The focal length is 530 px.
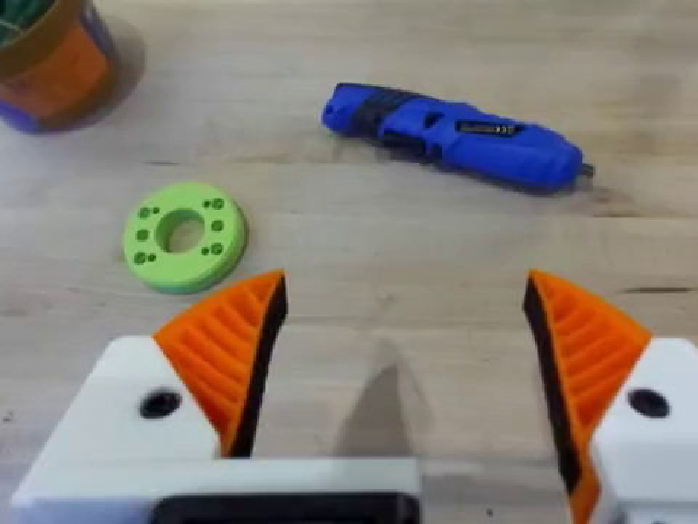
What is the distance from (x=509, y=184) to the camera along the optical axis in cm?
31.9

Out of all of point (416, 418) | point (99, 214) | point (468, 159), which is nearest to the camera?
point (416, 418)

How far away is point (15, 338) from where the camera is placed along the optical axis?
32.0cm

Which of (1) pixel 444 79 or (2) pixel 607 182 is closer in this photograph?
(2) pixel 607 182

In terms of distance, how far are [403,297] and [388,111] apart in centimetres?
11.2

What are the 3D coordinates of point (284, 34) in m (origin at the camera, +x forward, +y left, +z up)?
(0.390, 0.047, 0.166)

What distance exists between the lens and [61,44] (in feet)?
1.103

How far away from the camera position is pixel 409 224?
0.315 m

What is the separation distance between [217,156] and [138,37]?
12.6 centimetres

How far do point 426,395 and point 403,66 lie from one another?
22.7cm

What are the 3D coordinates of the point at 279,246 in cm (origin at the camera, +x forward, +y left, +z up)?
(32.1, 4.1, 0.9)

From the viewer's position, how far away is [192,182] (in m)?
0.330

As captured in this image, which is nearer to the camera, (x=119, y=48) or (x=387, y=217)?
(x=387, y=217)

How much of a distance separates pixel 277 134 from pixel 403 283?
13.6 cm

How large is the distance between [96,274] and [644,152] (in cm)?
34.5

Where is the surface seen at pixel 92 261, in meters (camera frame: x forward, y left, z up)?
(0.335, 0.155, 0.001)

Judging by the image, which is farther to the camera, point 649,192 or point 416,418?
point 649,192

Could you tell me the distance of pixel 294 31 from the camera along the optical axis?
39.0 cm

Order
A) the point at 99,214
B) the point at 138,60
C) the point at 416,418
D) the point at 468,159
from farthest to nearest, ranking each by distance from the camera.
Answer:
the point at 138,60
the point at 99,214
the point at 468,159
the point at 416,418

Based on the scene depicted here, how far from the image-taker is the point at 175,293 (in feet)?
1.043

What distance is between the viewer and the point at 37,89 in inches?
13.61

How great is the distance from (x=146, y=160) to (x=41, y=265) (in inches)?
3.54

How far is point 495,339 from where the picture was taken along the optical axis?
0.929 feet
